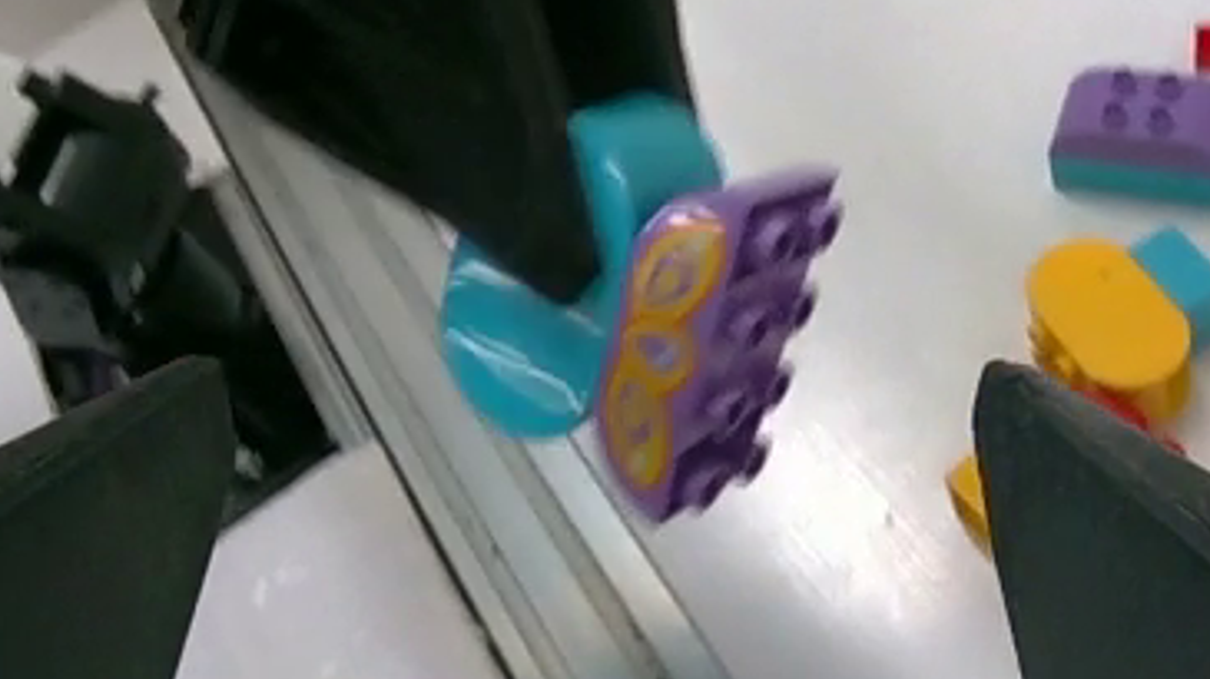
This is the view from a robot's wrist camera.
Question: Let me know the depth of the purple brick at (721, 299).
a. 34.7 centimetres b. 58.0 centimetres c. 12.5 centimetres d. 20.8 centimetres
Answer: d

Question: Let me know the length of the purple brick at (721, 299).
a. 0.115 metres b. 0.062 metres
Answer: b

